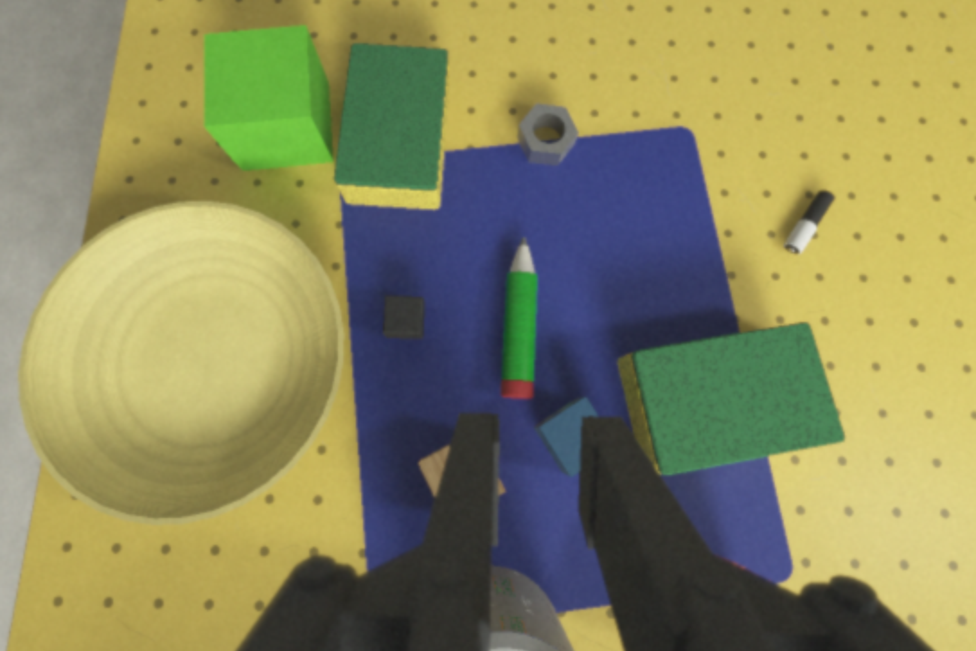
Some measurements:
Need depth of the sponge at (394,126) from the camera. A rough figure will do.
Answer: around 13 in
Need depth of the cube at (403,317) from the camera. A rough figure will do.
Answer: around 13 in
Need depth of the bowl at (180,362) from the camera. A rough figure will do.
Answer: around 13 in
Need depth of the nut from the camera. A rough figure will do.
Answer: around 15 in
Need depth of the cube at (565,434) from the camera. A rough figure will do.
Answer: around 12 in
